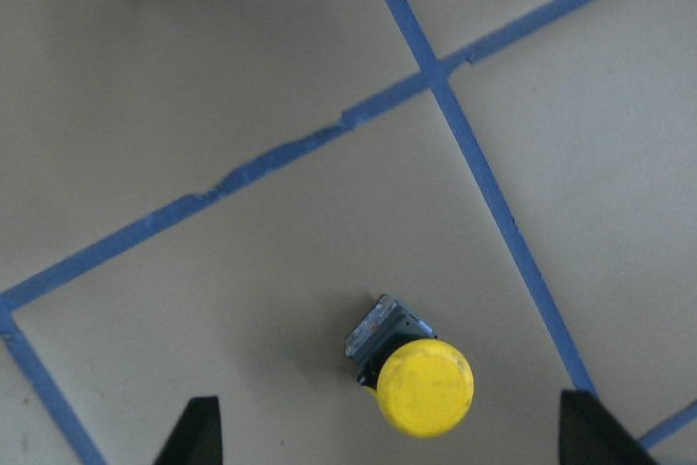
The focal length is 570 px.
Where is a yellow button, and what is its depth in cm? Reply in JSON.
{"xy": [427, 379], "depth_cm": 21.9}
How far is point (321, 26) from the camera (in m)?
0.28
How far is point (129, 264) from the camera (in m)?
0.27
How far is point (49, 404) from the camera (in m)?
0.27
